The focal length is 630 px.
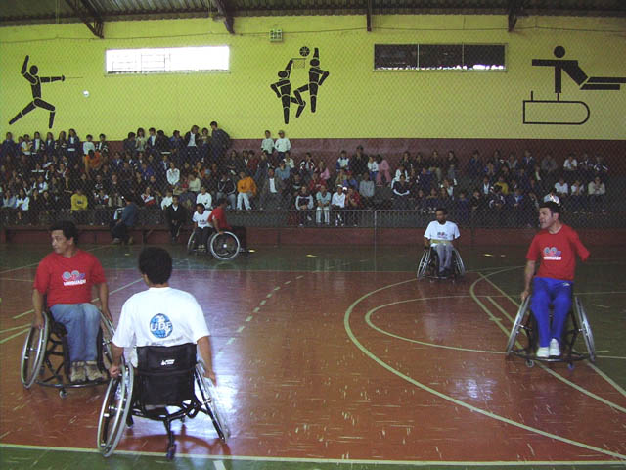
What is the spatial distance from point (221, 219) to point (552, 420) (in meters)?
8.82

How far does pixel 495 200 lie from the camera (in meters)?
15.4

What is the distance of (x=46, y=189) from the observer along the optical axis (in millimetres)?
16281

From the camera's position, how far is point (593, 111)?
1780cm

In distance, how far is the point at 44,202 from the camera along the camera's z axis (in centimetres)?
1614

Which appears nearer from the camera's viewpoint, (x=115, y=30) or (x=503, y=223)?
(x=503, y=223)

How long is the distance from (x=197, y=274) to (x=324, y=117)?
878cm

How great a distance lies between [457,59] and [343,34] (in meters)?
3.29

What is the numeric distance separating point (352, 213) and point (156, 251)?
11.7 m

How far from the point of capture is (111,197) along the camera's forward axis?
1617 centimetres

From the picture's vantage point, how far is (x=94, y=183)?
1669 centimetres

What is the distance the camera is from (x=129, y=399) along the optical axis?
367 cm

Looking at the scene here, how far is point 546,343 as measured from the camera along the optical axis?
5.38m

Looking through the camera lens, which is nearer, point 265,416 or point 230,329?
point 265,416

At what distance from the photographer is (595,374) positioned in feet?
17.4

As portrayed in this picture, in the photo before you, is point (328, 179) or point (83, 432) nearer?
point (83, 432)

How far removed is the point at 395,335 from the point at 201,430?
2.92 metres

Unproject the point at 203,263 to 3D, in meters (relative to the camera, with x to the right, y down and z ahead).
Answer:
(-2.06, 0.55, 11.95)

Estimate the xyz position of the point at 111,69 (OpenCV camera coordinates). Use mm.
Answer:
(-5982, -4910, 18703)

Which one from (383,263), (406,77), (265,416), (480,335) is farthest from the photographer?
(406,77)

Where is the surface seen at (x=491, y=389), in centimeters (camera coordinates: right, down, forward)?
(139, 120, 493)

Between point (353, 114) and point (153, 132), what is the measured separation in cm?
567

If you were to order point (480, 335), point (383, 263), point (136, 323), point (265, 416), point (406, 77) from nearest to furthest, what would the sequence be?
point (136, 323)
point (265, 416)
point (480, 335)
point (383, 263)
point (406, 77)
